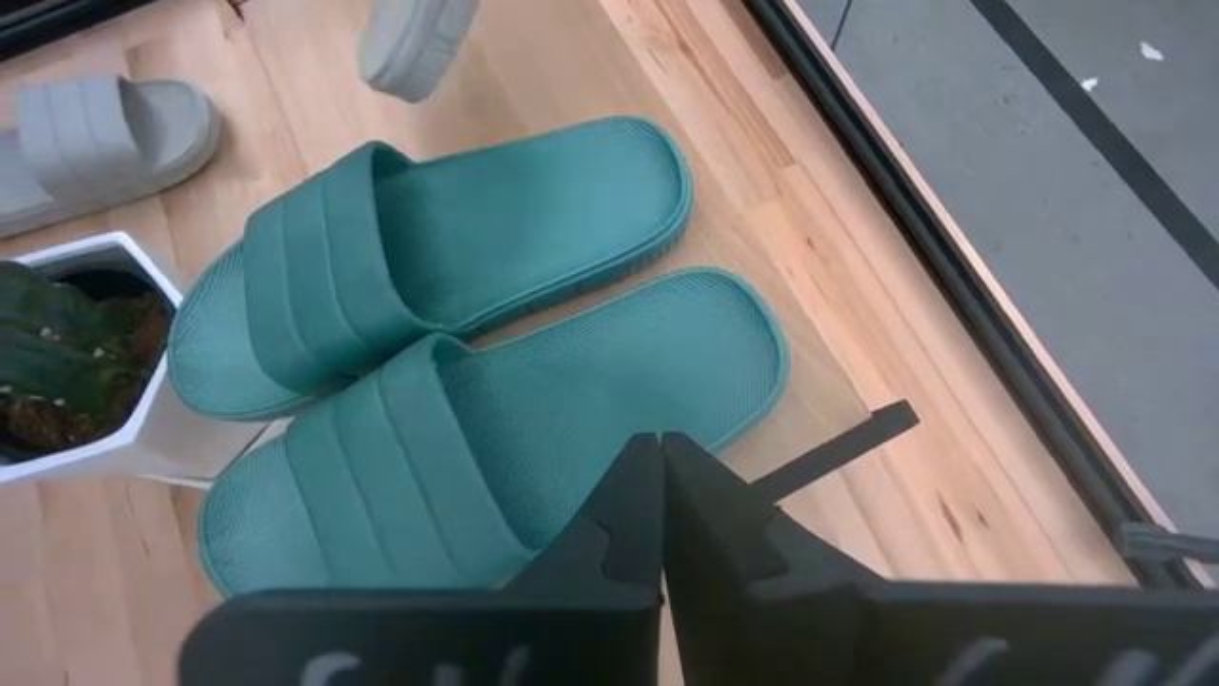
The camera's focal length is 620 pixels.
The vertical direction in the picture that takes the teal slide located at x=404, y=250 to the green cactus is down.
The white pot located at x=176, y=446 is the target; the vertical direction the outer grey slide located at x=111, y=140 needs to travel in the image is down.
To place the green cactus at the teal slide located at x=404, y=250, the robot would have to move it horizontally to the right in the image.
The horizontal direction the white pot located at x=176, y=446 must move in the image to reach the teal slide located at x=404, y=250 is right.
the green cactus is the destination; in depth from the camera, the outer grey slide located at x=111, y=140 goes closer
Which way the outer grey slide located at x=111, y=140 moves to reach the teal slide located at x=404, y=250, left or right in the image: right.
Pushing the outer grey slide located at x=111, y=140 to the teal slide located at x=404, y=250 moves it, in depth from the camera, closer
